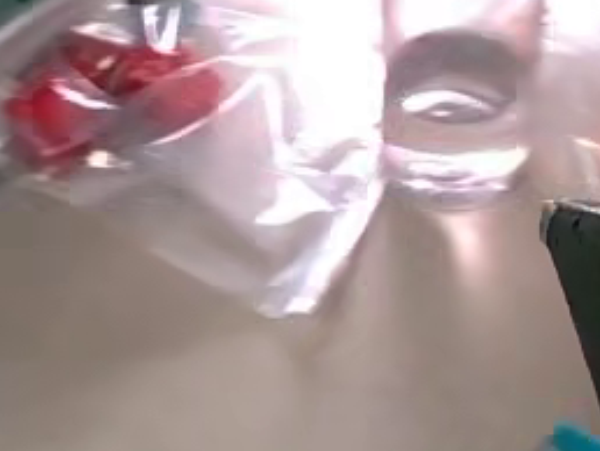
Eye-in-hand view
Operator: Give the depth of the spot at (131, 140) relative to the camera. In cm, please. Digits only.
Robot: 41.3
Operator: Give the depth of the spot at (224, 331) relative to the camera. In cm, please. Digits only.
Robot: 35.5
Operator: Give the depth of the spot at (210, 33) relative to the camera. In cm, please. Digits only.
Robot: 44.2
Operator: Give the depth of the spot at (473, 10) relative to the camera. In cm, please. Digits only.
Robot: 32.5
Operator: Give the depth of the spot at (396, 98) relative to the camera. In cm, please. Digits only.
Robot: 37.3
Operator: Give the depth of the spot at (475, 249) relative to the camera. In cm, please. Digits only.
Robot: 37.2
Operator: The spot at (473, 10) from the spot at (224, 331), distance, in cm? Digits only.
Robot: 14.9
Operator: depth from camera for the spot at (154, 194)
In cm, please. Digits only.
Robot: 40.3
